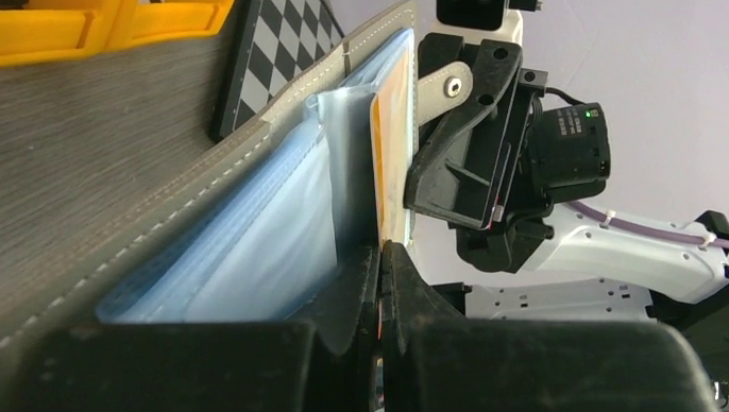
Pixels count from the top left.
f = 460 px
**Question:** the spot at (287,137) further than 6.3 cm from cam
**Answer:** Yep.

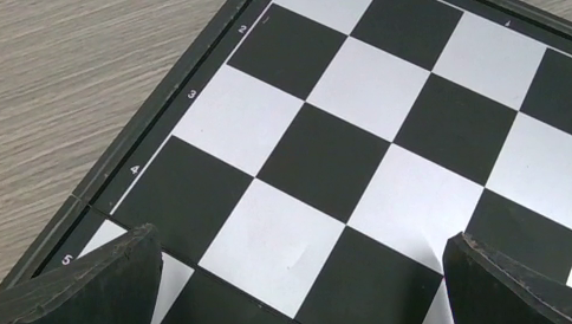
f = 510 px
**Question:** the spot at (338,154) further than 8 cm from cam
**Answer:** Yep.

